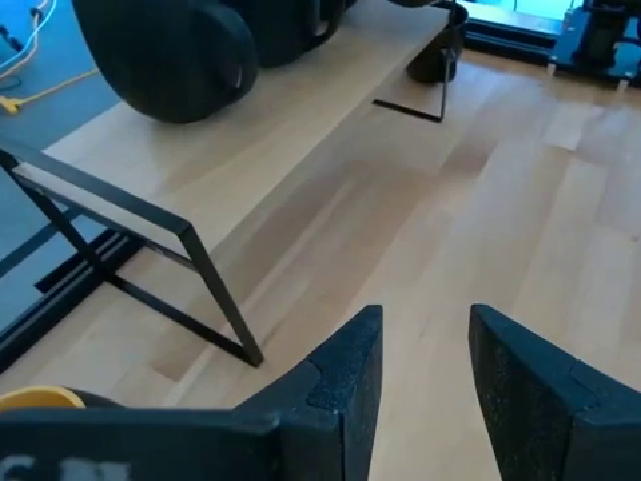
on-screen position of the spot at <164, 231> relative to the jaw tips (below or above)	above
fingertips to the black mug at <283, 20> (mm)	345
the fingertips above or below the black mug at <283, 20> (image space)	below
